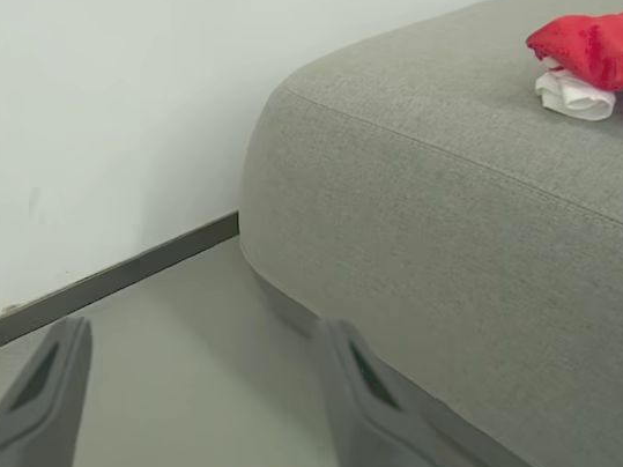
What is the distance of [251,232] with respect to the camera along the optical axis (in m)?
0.71

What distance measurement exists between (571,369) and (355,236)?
0.723ft

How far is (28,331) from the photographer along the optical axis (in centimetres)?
74.9

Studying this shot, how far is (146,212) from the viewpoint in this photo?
828 mm

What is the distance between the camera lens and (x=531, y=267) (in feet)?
1.52

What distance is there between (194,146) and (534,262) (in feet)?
1.75

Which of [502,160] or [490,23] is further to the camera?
[490,23]

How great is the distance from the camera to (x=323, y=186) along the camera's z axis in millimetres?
589

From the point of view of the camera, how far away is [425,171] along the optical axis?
0.52m

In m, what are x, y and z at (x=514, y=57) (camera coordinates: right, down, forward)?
(0.193, -0.168, 0.598)

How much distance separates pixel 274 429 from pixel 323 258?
224mm

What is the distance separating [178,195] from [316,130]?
0.34 meters

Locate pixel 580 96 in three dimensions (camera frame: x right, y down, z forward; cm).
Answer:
(20.6, -10.4, 48.4)

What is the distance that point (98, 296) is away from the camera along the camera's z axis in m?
0.82

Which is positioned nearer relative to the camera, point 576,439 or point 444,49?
point 576,439

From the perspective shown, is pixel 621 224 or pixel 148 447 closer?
pixel 621 224

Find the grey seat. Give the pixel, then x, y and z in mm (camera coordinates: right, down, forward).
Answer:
[573,237], at (189, 5, 445)

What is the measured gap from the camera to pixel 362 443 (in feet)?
0.27
